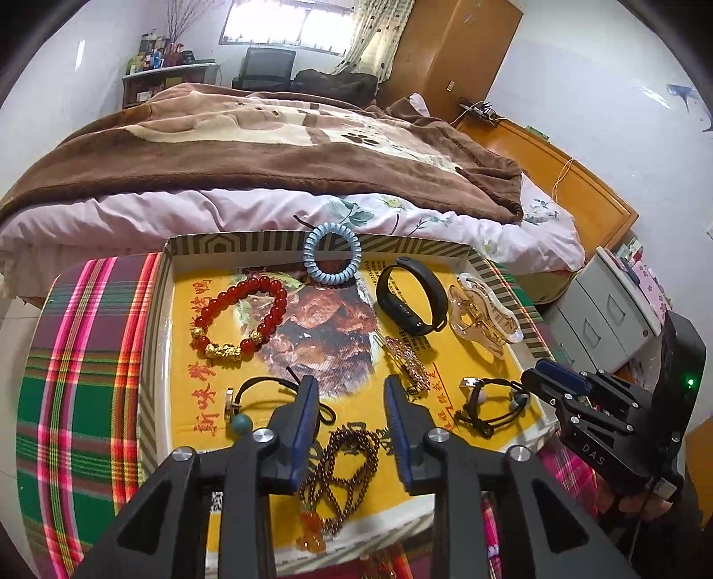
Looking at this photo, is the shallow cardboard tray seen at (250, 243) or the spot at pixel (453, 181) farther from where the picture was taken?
The spot at pixel (453, 181)
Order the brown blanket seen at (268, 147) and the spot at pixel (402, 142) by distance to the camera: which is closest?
The brown blanket seen at (268, 147)
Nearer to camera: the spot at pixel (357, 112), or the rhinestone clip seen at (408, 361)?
The rhinestone clip seen at (408, 361)
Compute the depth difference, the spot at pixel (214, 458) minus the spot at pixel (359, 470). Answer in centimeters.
-7.5 centimeters
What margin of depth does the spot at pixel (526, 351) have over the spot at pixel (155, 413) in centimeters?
12.6 centimeters
